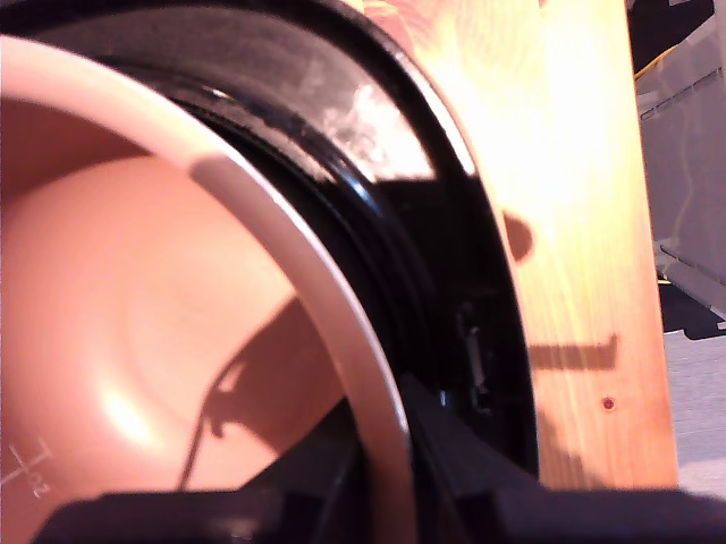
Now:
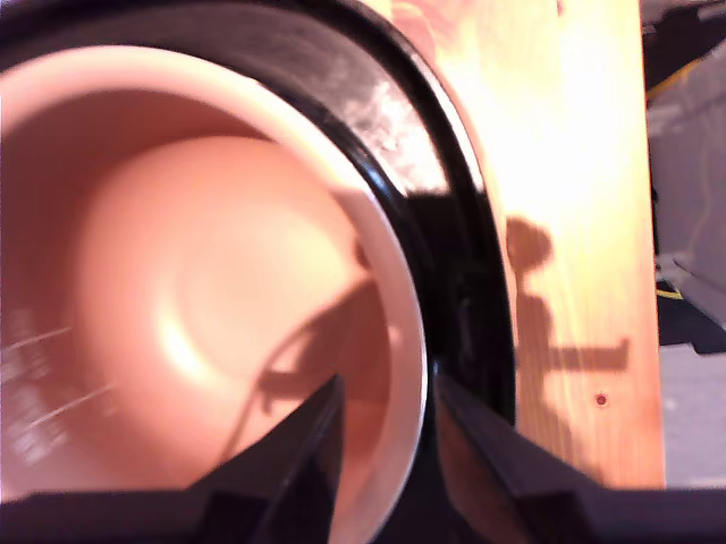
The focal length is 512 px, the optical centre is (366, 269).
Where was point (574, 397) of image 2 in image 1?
[579, 402]
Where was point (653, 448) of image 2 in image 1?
[665, 449]
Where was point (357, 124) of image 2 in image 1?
[339, 134]
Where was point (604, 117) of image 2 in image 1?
[593, 109]
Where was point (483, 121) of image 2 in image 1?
[468, 121]
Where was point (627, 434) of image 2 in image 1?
[637, 437]
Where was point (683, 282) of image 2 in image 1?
[671, 269]
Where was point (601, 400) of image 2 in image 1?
[609, 404]
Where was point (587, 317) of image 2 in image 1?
[588, 319]
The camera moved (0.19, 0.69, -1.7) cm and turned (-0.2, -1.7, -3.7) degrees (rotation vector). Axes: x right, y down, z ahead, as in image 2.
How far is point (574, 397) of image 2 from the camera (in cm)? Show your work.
In image 1: (579, 402)
Lens distortion: small
With the camera's turn undone = (579, 402) rotated by (0.2, 1.7, 3.7) degrees = (588, 416)
Shift in y = 416 - 397 = 19 px
Pixels from centre = 416 - 269 = 147 px
Depth = (focal length * move down - pixels from centre * move ahead) / shift = (512 * 0.69 - 147 * (-1.7)) / 19 = (353.28 - (-249.9)) / 19 = 603.18 / 19 = 31.7 cm
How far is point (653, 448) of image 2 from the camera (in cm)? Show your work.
In image 1: (665, 449)
Lens distortion: small
With the camera's turn undone = (665, 449) rotated by (0.2, 1.7, 3.7) degrees = (673, 470)
Shift in y = 470 - 448 = 22 px
Pixels from centre = 470 - 269 = 201 px
Depth = (focal length * move down - pixels from centre * move ahead) / shift = (512 * 0.69 - 201 * (-1.7)) / 22 = (353.28 - (-341.7)) / 22 = 694.98 / 22 = 31.6 cm
